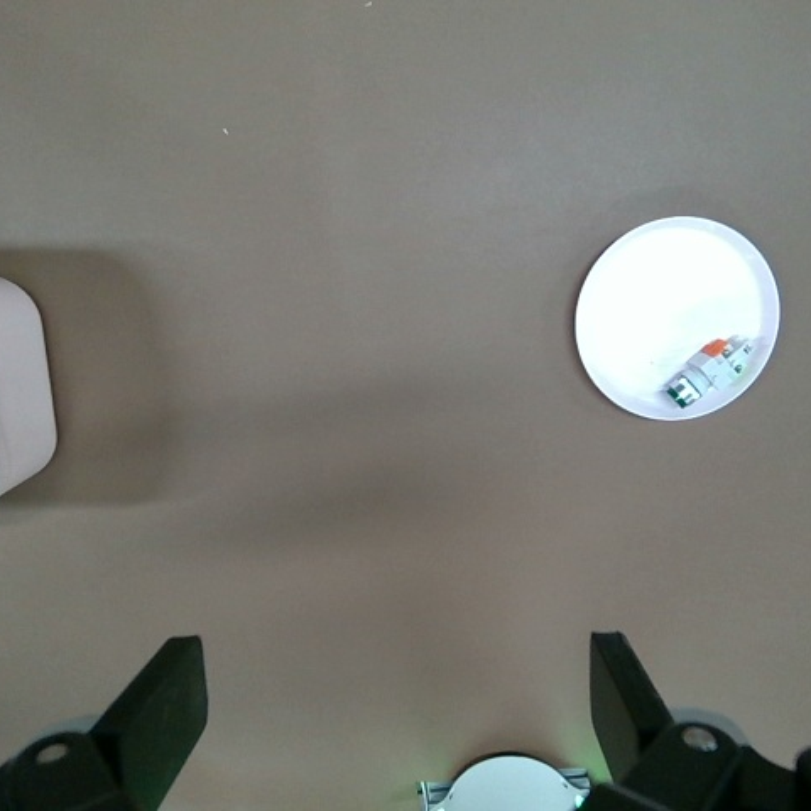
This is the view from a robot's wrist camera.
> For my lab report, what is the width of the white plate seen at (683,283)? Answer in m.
0.185 metres
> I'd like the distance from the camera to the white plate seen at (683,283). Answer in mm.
600 millimetres
